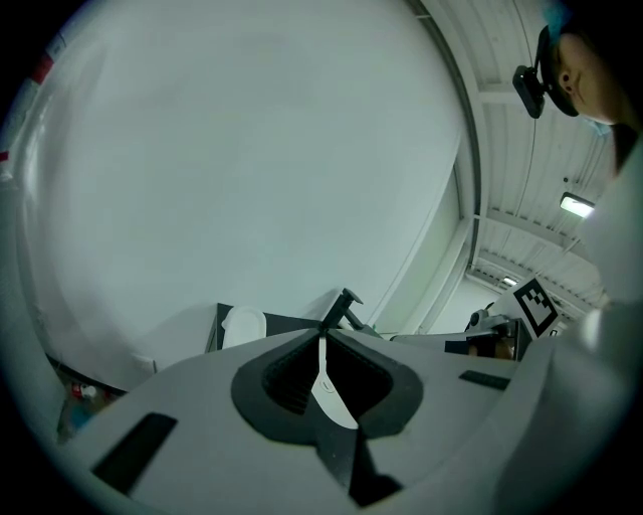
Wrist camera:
| the soap dish near (x=241, y=325) depth (from camera) | 0.28 meters |
| the spot at (x=424, y=147) depth (from camera) | 0.55 meters |
| the spot at (x=263, y=195) depth (from camera) | 0.31 meters |
